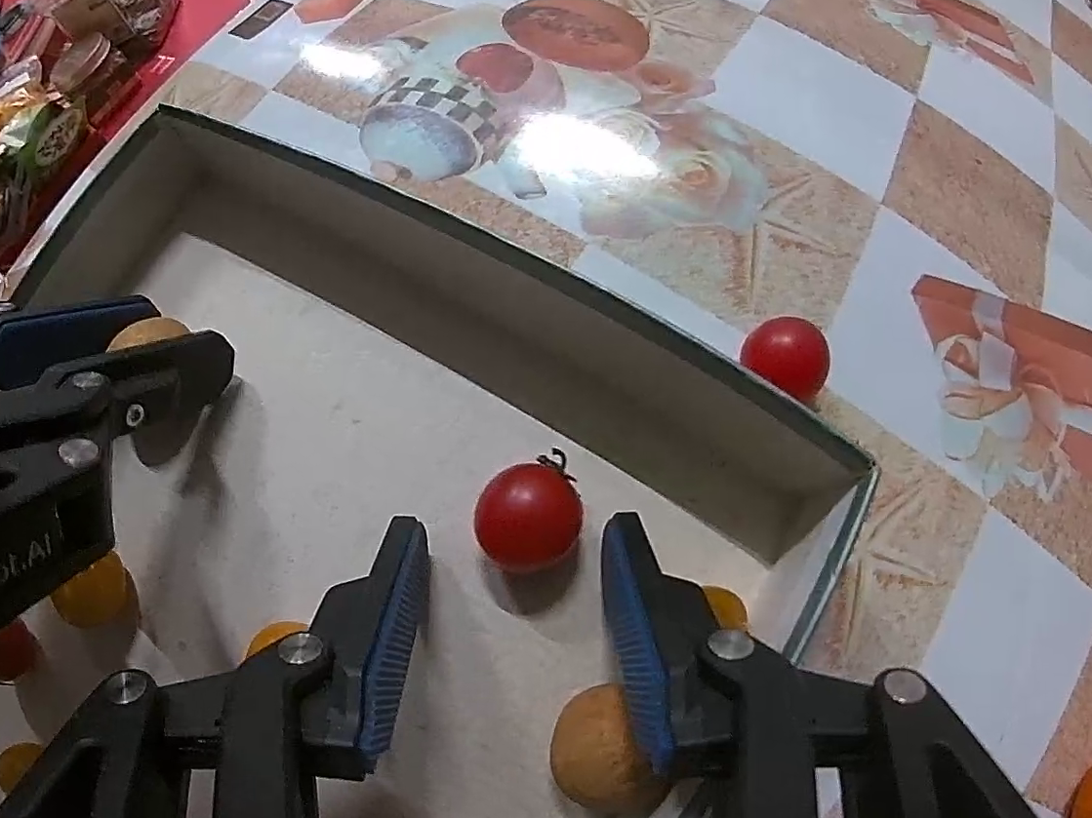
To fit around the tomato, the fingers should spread two centimetres.
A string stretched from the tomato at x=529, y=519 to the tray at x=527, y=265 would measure five centimetres.
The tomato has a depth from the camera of eleven centimetres.
